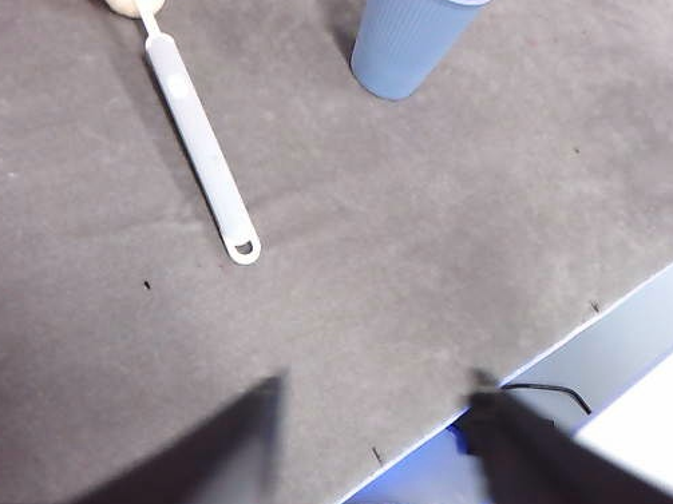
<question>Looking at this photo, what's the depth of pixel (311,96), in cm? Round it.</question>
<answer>46 cm</answer>
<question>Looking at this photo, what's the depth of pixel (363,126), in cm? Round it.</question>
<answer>46 cm</answer>
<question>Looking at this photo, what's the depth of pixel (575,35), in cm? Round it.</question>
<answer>63 cm</answer>
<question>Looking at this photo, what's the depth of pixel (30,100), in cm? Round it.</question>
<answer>38 cm</answer>
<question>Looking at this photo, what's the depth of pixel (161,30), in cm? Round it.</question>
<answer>44 cm</answer>
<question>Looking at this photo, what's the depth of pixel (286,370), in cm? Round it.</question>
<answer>34 cm</answer>
